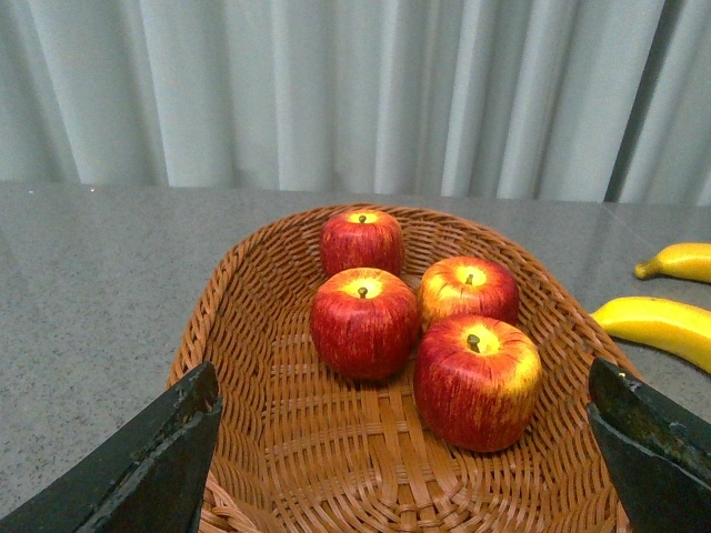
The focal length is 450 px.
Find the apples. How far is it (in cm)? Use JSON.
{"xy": [479, 379], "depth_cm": 21.7}
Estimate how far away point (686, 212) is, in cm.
62.4
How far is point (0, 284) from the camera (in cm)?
41.6
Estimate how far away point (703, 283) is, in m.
0.446
